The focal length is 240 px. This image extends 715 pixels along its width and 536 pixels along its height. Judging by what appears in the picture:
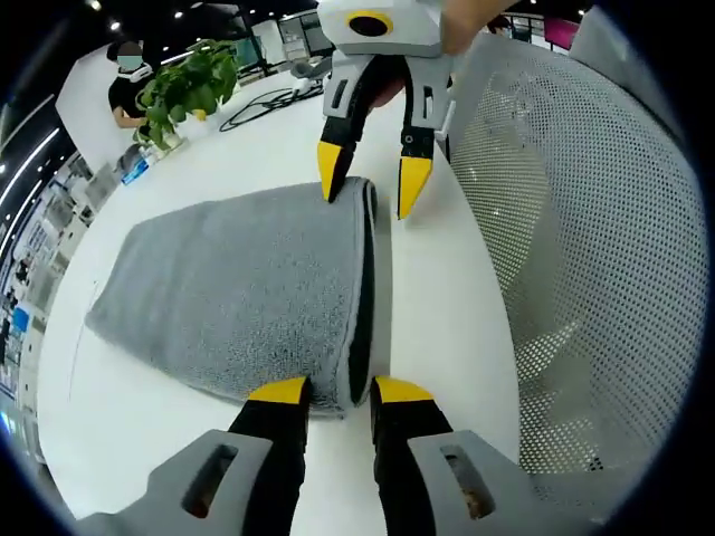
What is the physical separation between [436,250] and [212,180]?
33.0 cm

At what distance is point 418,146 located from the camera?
0.468 feet

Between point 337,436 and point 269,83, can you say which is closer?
point 337,436

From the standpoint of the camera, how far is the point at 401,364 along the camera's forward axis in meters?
0.128

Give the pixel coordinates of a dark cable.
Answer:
[263,108]

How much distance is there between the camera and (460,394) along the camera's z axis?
0.363 ft

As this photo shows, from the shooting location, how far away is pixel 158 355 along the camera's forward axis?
132 mm

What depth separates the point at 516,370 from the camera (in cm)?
11.0

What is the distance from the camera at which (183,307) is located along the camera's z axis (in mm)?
153

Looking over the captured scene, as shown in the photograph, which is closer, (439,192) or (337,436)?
(337,436)

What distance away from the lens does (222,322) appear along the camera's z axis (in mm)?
141

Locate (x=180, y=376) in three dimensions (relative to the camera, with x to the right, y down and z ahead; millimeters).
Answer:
(-119, 74, 123)

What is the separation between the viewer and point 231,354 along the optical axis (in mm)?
127

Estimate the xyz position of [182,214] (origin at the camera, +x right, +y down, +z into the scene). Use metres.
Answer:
(-0.194, -0.066, 0.219)

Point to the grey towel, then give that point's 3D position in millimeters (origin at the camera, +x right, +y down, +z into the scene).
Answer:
[235, 295], at (-80, 16, 151)

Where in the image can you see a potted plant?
(184,89)

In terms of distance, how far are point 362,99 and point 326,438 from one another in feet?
0.763

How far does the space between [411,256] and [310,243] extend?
7.3 centimetres

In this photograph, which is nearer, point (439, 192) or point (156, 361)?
point (156, 361)

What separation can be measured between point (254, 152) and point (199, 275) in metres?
0.249

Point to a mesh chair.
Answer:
(581, 235)
